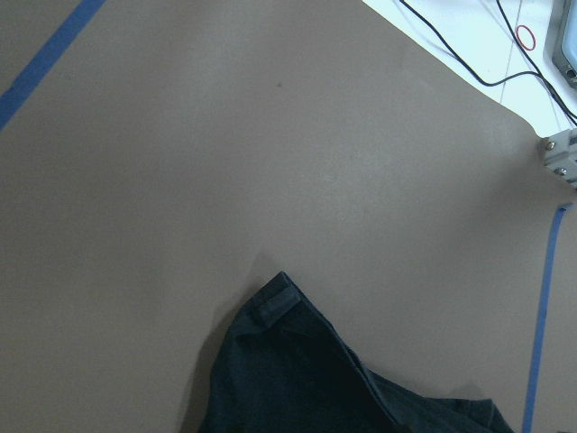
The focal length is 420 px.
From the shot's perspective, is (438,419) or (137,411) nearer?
(137,411)

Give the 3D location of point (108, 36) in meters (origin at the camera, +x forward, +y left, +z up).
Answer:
(0.246, 0.106, 0.107)

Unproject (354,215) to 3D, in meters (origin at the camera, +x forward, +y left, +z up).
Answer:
(0.289, -0.045, 0.003)

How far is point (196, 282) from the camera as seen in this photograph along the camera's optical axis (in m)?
0.235

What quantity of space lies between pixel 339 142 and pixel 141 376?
0.195 metres

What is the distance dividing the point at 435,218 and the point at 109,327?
0.236m

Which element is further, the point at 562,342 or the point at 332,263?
the point at 562,342

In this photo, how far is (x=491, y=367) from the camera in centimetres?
30.8

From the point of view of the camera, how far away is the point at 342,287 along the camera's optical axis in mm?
270

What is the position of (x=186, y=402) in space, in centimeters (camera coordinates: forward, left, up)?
(21.8, 5.4, -9.6)

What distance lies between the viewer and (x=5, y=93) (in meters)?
0.216

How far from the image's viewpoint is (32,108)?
220 millimetres

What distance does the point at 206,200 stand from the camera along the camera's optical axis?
248 millimetres

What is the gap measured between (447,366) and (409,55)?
247mm

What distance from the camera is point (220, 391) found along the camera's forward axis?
0.733 feet

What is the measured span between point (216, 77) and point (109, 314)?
0.517ft

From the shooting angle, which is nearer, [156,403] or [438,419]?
[156,403]

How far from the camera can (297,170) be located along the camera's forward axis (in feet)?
0.915

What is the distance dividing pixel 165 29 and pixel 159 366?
7.89 inches

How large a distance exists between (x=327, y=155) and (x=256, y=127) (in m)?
0.054

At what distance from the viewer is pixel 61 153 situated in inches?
8.69

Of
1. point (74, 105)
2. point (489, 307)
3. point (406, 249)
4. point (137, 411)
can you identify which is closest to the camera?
point (137, 411)

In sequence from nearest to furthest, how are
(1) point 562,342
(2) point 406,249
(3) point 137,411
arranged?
(3) point 137,411, (2) point 406,249, (1) point 562,342
